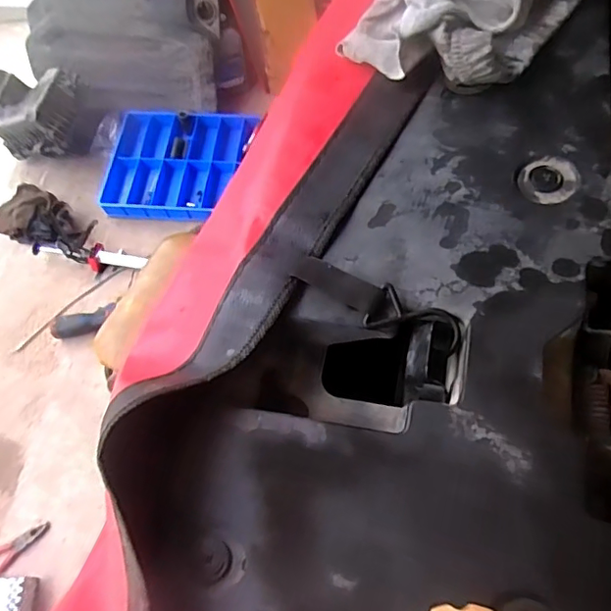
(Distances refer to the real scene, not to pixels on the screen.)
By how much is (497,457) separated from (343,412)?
0.298 ft

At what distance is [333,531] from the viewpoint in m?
0.268

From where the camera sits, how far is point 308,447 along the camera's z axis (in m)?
0.285

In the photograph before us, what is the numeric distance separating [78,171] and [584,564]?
1.687m

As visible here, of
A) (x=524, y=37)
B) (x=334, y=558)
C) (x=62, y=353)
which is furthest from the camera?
(x=62, y=353)

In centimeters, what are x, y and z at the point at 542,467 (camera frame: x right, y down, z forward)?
(11.2, 7.7, 26.4)

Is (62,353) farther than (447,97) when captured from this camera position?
Yes

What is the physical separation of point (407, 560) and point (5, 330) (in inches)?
55.04

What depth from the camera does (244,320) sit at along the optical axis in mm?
320

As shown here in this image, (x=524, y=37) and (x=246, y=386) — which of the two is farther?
(x=524, y=37)

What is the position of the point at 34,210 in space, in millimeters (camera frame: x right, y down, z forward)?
(-760, -268, 1562)

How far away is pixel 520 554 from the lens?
0.249 meters

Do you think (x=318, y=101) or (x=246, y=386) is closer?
(x=246, y=386)

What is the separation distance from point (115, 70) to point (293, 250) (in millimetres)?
1581

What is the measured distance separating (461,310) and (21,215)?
1.584 meters

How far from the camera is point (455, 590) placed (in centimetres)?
24.7

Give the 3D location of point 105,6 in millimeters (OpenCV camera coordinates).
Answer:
(-577, -863, 1587)

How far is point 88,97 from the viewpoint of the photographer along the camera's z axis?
164.5 cm

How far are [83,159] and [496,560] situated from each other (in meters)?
1.663

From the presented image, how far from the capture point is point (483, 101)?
1.190 feet

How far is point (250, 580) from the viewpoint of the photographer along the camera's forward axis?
26.8 cm

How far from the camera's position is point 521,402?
280 millimetres

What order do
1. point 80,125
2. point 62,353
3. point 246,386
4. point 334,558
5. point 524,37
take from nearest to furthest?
point 334,558 < point 246,386 < point 524,37 < point 62,353 < point 80,125
